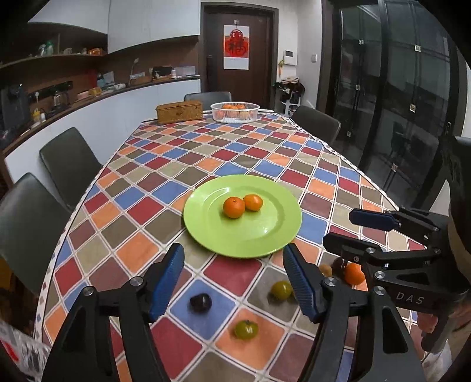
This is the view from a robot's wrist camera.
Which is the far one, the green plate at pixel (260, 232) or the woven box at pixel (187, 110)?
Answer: the woven box
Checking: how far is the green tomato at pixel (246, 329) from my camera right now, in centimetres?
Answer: 16.7 centimetres
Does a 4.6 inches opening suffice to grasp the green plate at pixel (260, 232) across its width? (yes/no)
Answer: no
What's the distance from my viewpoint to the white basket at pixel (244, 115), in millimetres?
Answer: 834 millimetres
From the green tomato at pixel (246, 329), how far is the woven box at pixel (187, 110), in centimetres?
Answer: 96.5 centimetres
